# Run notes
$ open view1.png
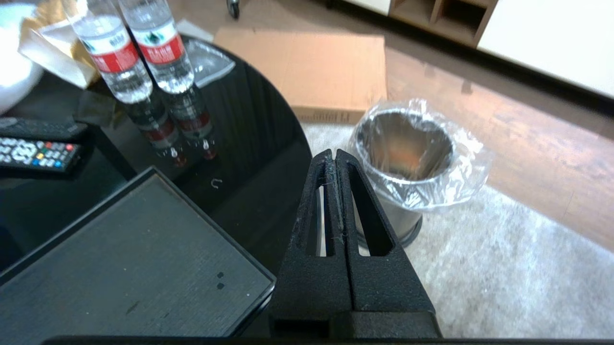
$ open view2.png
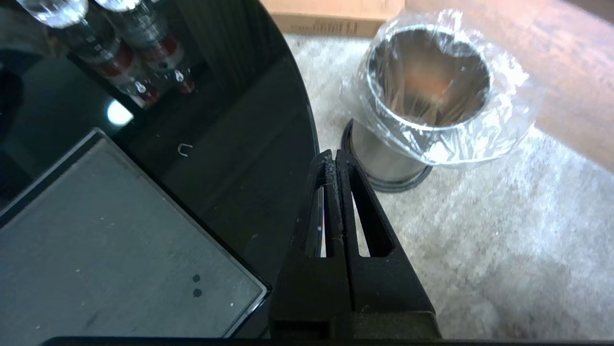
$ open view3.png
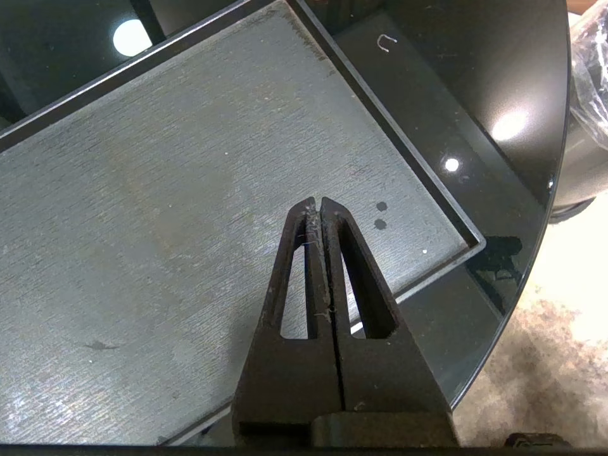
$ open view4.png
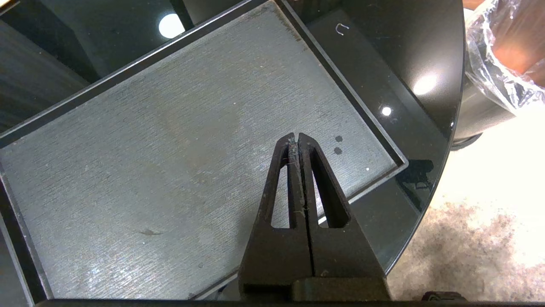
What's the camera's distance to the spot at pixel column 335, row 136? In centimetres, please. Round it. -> 28 cm
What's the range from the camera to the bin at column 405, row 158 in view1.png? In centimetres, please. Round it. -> 75 cm
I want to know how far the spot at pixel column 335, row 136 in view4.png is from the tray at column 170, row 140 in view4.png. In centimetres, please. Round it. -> 17 cm
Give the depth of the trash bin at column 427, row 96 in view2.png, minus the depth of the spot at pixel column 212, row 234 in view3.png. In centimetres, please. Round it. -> 35 cm
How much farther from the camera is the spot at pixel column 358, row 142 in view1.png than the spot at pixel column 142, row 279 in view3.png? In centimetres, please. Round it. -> 38 cm
